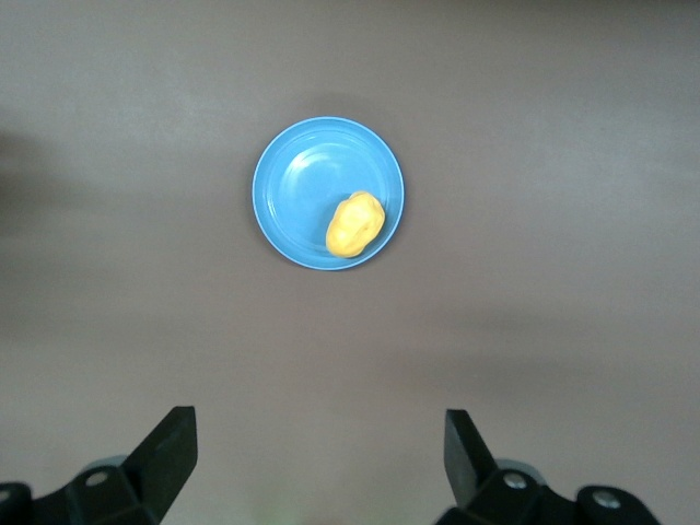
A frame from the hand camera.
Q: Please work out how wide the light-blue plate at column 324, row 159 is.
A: 200 millimeters
